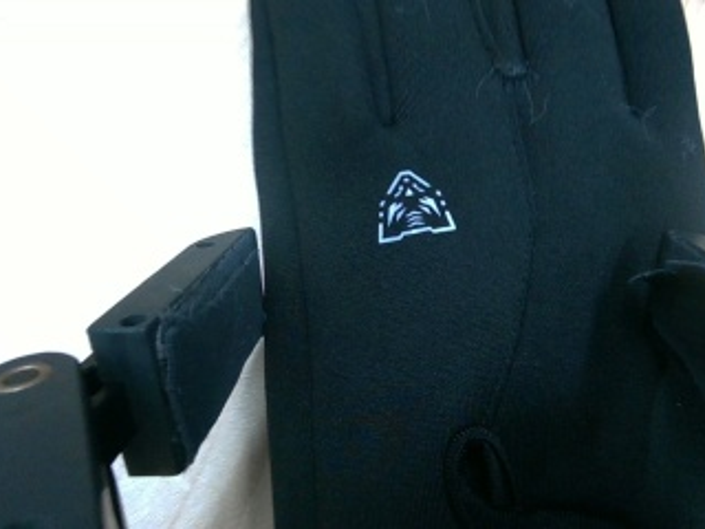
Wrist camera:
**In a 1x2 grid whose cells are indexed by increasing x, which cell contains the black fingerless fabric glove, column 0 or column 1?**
column 1

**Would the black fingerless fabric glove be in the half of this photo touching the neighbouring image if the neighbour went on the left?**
no

